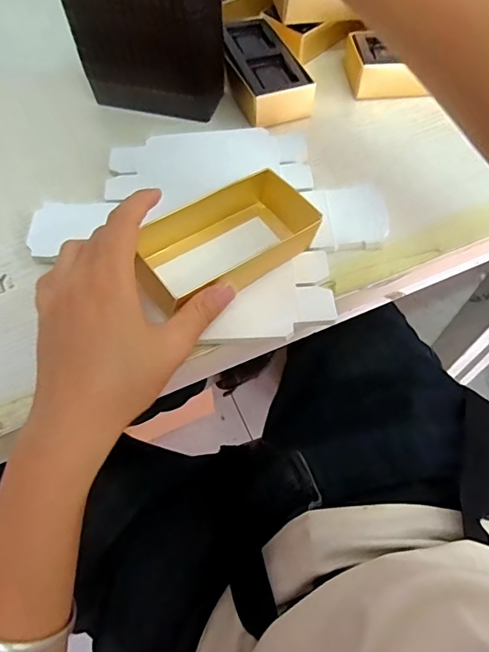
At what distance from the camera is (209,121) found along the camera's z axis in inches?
15.86

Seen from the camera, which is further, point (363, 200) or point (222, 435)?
point (222, 435)

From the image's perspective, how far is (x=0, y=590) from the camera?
8.12 inches

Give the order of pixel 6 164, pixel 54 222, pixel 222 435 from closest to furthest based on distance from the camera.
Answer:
pixel 54 222 < pixel 6 164 < pixel 222 435

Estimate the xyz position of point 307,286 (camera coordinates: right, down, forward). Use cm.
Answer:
(4.1, -2.6, 30.8)

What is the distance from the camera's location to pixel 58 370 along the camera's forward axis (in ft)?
0.742

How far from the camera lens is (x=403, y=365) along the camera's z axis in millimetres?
490

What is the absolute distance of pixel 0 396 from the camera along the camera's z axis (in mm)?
284

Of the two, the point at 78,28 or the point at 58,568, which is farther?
the point at 78,28

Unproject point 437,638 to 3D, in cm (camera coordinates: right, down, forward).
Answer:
(10.6, 17.1, 26.5)

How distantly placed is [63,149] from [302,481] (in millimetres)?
345

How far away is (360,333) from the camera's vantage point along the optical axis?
0.532 metres

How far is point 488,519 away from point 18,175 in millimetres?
461

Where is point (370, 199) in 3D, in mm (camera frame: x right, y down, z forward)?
(91, -92, 336)

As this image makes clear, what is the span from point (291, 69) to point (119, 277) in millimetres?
270

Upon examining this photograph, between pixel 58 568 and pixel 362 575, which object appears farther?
pixel 362 575

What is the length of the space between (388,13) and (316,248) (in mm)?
144

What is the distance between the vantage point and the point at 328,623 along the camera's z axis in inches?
10.69

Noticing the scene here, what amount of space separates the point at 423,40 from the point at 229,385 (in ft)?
1.691

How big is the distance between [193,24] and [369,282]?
0.735 feet

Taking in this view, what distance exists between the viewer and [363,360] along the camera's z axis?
19.80 inches

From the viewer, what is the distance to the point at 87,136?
399 mm

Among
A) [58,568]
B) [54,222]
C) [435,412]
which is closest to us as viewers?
[58,568]
